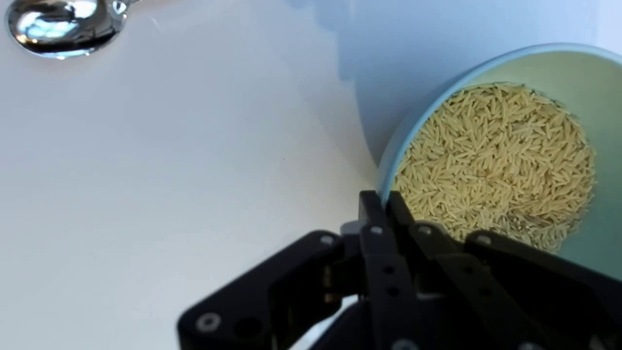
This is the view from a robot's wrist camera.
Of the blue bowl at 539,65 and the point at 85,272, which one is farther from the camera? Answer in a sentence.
As for the point at 85,272 and the blue bowl at 539,65, the farther away is the point at 85,272.

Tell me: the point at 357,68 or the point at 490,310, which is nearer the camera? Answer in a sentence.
Of the point at 357,68 and the point at 490,310, the shallower in depth is the point at 490,310.

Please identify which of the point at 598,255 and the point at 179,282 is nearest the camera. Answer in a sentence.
Weighing the point at 598,255 against the point at 179,282 for camera distance, the nearer is the point at 598,255.

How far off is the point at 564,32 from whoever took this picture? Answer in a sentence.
From where the picture was taken, the point at 564,32 is about 22.6 centimeters away.

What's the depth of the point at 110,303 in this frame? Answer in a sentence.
The point at 110,303 appears at a camera distance of 24.6 centimeters.

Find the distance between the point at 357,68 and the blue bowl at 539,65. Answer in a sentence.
Taking depth into account, the point at 357,68 and the blue bowl at 539,65 are 9.6 centimeters apart.

